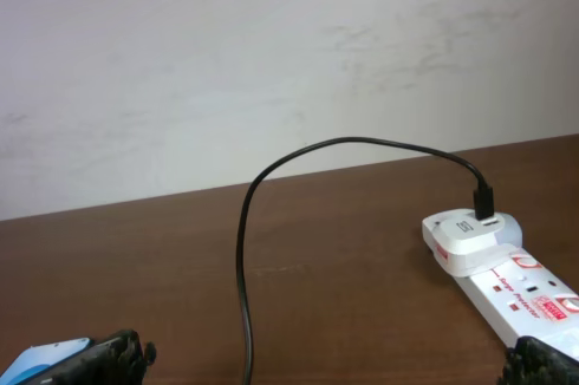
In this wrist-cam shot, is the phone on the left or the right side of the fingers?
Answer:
Left
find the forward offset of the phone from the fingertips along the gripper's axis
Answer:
About 191 millimetres
